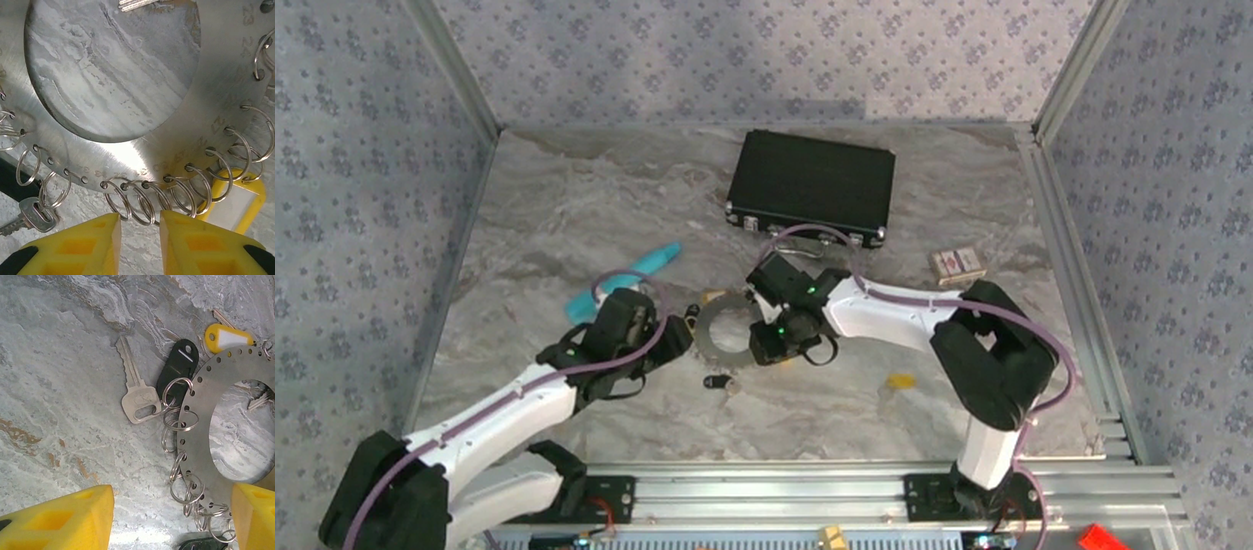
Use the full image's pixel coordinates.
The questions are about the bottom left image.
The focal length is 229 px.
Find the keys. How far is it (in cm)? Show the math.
Pixel: (134, 390)
Opposite edges: (117, 341), (147, 420)
Apparent size = √((147 - 117)² + (420 - 341)²) = 85 px
Physical size ≈ 5.1 cm
Depth = focal length × physical size / apparent size = 229 × 5.1 / 85 = 13.7 cm
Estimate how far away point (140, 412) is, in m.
0.144
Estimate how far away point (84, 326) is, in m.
0.128
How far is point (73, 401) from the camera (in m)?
0.125
